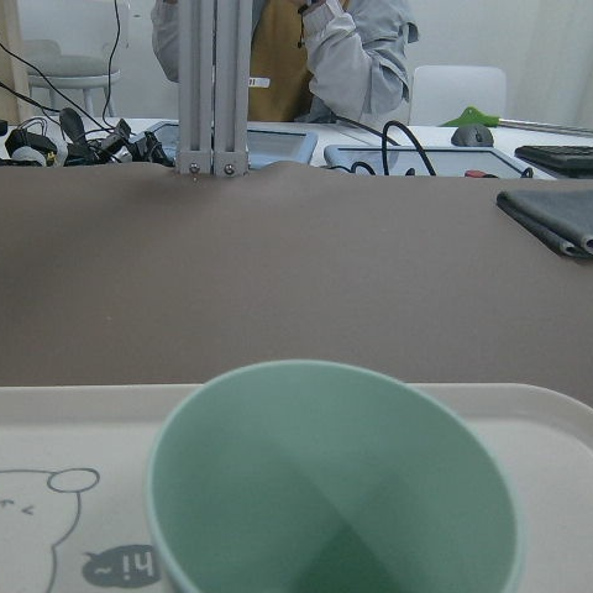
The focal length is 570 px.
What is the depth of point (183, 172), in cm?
54.4
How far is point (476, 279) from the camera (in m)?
0.39
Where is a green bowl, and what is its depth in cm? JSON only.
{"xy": [316, 476], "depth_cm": 16.8}
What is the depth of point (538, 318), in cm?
35.3
